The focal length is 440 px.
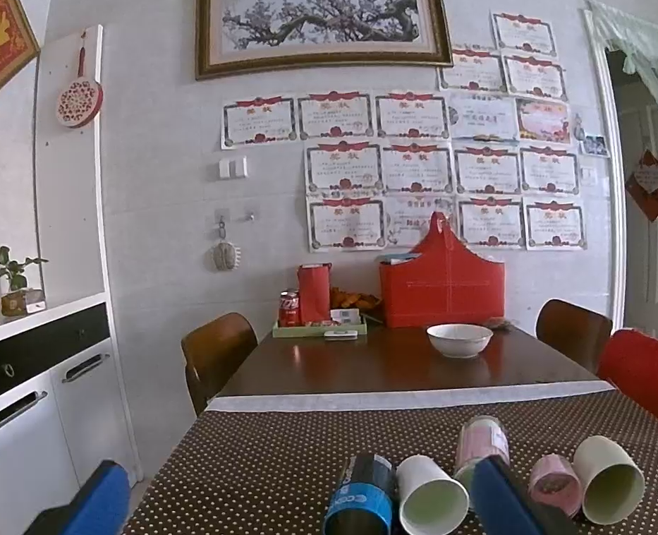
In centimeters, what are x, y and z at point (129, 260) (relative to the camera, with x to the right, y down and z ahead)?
(-79.6, -4.8, 161.9)

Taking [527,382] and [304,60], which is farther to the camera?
[304,60]

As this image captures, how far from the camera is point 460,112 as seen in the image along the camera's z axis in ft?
5.062

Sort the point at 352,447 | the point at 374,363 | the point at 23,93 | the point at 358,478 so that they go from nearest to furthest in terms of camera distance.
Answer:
the point at 358,478 < the point at 352,447 < the point at 374,363 < the point at 23,93

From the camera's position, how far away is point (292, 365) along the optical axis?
1.021m

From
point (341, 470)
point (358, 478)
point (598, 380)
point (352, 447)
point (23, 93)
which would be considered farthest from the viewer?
point (23, 93)

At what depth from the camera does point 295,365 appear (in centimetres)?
103.4

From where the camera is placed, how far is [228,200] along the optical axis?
159.1cm

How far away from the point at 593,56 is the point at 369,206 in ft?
4.142

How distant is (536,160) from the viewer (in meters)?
1.545

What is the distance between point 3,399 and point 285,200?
1162 millimetres

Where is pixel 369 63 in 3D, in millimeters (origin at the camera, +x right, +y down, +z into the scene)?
(162, -788, 1539)

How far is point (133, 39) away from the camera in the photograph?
60.84 inches

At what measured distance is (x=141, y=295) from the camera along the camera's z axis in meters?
1.628

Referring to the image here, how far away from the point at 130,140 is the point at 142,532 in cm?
156.5

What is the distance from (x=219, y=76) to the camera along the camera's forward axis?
5.102ft

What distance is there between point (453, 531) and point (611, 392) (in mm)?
548

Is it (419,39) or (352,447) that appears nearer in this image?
(352,447)

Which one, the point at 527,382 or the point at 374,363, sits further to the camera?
the point at 374,363

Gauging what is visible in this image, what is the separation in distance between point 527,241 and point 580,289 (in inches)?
12.45

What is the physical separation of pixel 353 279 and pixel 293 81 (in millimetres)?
792

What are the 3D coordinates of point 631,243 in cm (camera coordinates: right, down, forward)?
(189.3, -23.4, 224.7)

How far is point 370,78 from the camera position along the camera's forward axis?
1544 mm
